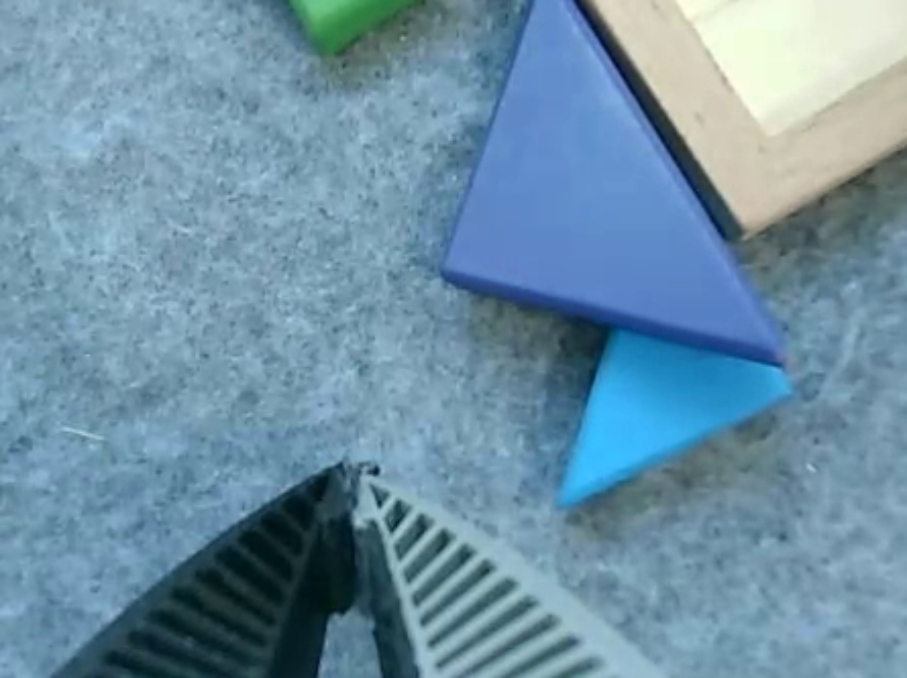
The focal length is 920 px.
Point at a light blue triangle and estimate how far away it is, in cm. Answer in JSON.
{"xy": [663, 393], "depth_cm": 12.1}
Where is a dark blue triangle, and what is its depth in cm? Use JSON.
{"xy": [581, 220], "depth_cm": 12.1}
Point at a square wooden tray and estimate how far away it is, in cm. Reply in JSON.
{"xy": [799, 49], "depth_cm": 12.9}
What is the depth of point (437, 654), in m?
0.090
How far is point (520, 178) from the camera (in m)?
0.125
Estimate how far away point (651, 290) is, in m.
0.115
